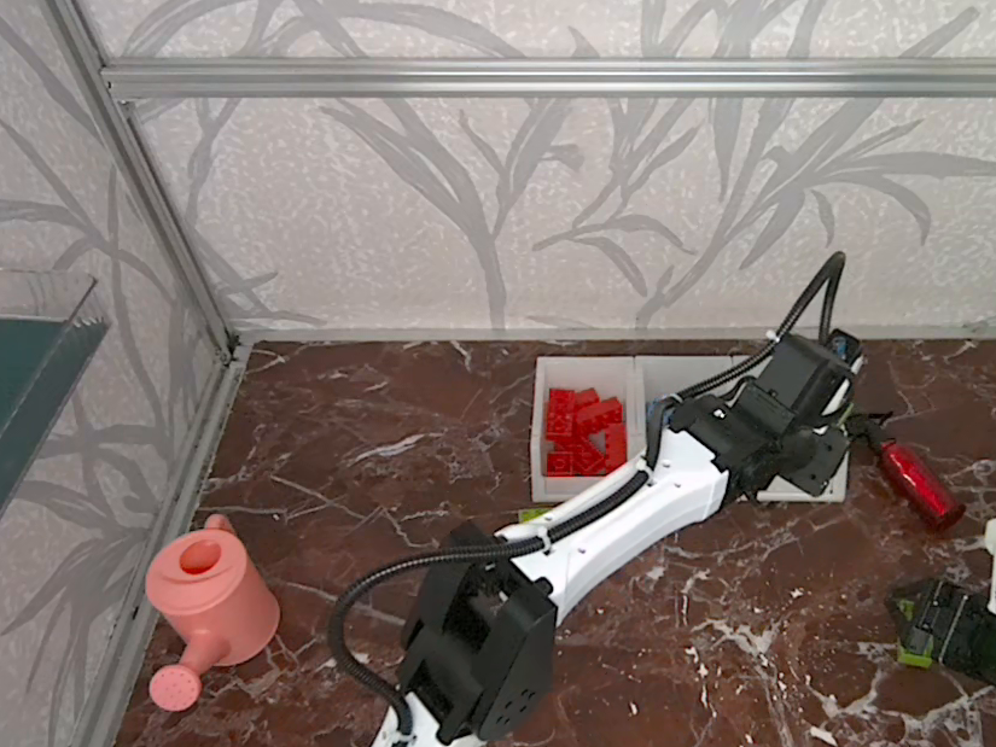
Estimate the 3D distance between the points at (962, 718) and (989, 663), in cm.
21.7
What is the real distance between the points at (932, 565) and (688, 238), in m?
0.503
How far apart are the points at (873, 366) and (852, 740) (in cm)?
51.8
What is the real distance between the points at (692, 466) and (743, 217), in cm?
57.7
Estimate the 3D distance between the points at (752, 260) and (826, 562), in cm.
41.9
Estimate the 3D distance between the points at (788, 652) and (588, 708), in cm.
21.9
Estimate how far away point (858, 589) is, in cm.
98.4
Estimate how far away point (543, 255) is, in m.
1.176
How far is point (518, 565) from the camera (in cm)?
57.2
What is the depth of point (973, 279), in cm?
121.7
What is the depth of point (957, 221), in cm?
114.1
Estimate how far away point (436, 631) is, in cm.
59.4
